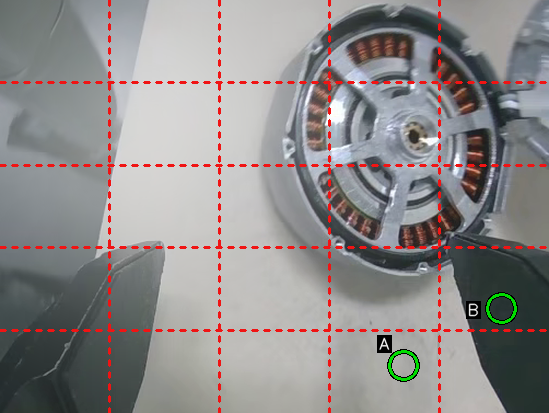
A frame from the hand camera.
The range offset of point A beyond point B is 9 centimeters.
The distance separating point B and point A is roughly 10 centimeters.
